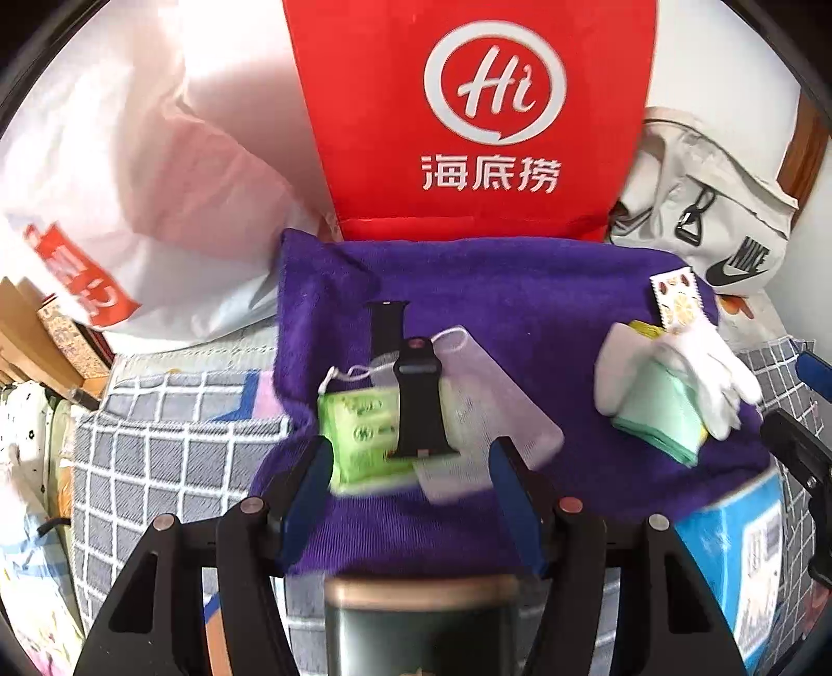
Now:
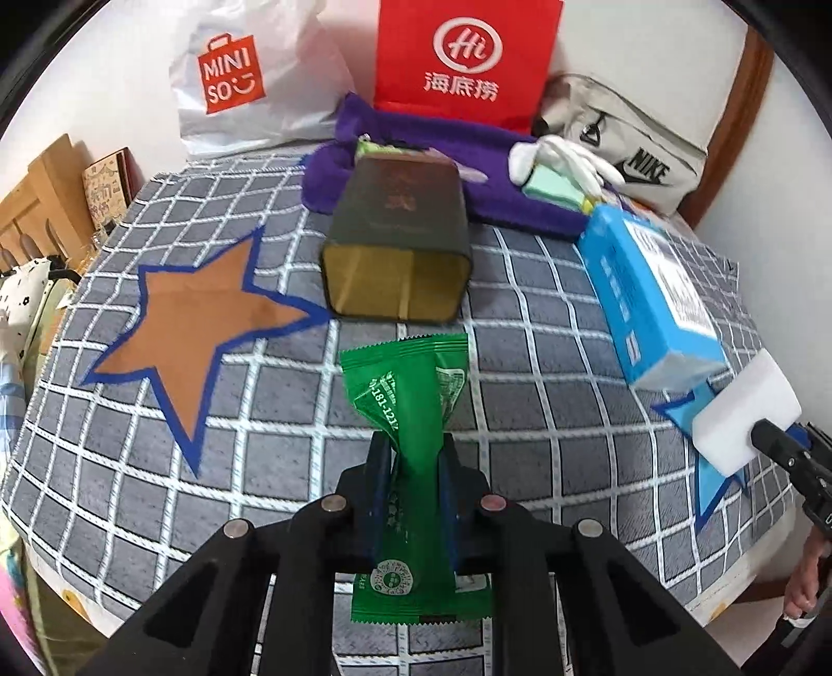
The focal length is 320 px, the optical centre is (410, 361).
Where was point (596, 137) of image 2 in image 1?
[696, 228]
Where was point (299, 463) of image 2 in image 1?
out of view
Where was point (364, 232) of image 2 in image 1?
out of view
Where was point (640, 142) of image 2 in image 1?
[747, 226]
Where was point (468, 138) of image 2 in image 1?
[513, 270]
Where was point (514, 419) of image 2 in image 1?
out of view
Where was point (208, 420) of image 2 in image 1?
out of view
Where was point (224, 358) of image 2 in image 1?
out of view
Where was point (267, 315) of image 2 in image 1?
out of view
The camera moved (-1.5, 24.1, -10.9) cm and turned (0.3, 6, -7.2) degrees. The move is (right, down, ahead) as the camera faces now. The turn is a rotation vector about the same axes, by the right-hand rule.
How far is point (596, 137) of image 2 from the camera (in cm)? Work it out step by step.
In image 1: (696, 228)
Lens distortion: too large to triangulate
Depth by eye ≈ 32.4 cm
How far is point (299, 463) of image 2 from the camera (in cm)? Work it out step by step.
In image 1: out of view, so can't triangulate
Depth by eye ≈ 14.7 cm
